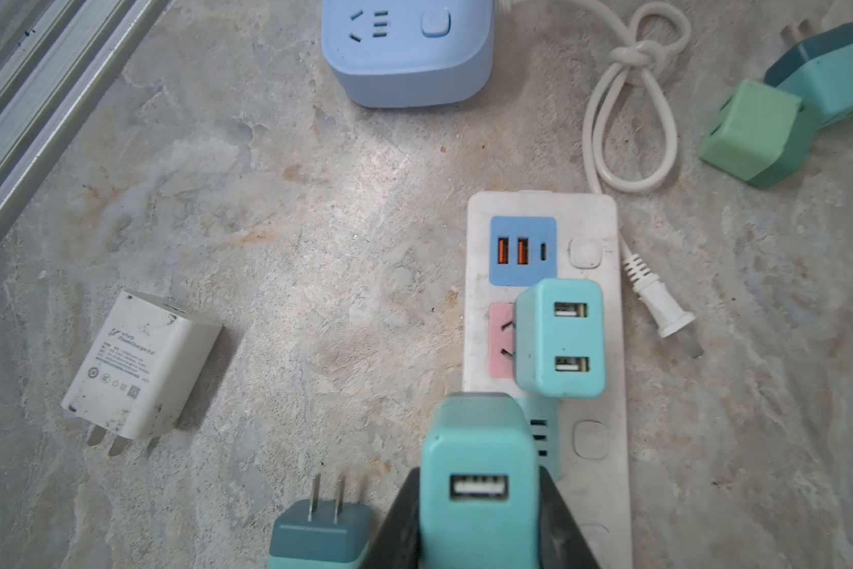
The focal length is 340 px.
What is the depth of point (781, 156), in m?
0.199
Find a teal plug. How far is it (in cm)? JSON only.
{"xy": [561, 361], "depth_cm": 13.1}
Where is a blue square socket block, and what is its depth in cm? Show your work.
Location: (830, 69)
Edge pixels: (805, 39), (845, 117)
Apparent span = sqrt((845 - 805)^2 + (117 - 39)^2) = 88 px
True span ≈ 5.1 cm
Distance from the camera = focal length * true span / apparent span = 340 * 5.1 / 88 = 19.7 cm
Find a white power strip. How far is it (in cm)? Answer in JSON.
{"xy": [595, 484], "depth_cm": 16.6}
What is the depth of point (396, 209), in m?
0.220
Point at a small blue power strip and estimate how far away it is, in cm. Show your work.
Location: (407, 20)
Edge pixels: (322, 34), (493, 34)
Apparent span = 493 - 322 = 171 px
True span ≈ 10.2 cm
Distance from the camera = focal length * true span / apparent span = 340 * 10.2 / 171 = 20.3 cm
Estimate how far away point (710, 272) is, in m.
0.216
